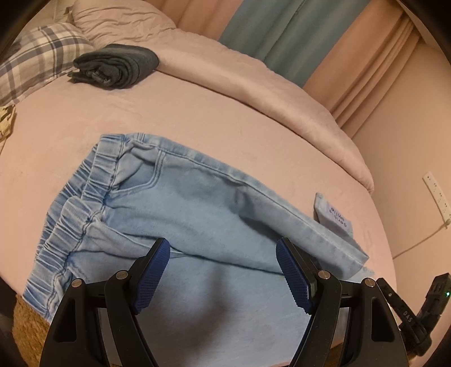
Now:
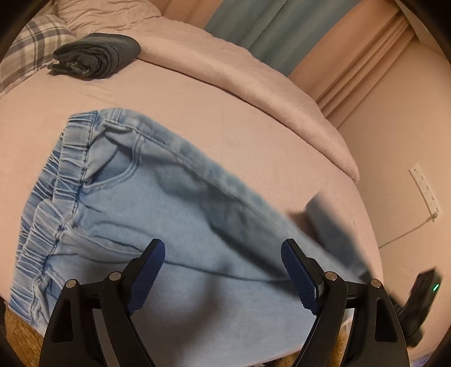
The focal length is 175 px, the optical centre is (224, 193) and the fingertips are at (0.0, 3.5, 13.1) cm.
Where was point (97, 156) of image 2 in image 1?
[125, 167]
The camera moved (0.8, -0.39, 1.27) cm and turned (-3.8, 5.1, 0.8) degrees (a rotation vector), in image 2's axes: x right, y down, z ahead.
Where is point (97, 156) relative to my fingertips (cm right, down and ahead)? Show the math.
Match in image 1: (125, 167)
Lens distortion: too large to triangulate
Depth ≈ 14.4 cm
Right of the camera ≈ -13.3 cm
Down from the camera ≈ -3.9 cm
From the fingertips = (right, down, depth) − fingertips = (-13.3, -3.9, 14.4) − (0.0, 3.5, 13.1) = (-13.3, -7.4, 1.3) cm
If I closed now, would that point be between the fingertips? no
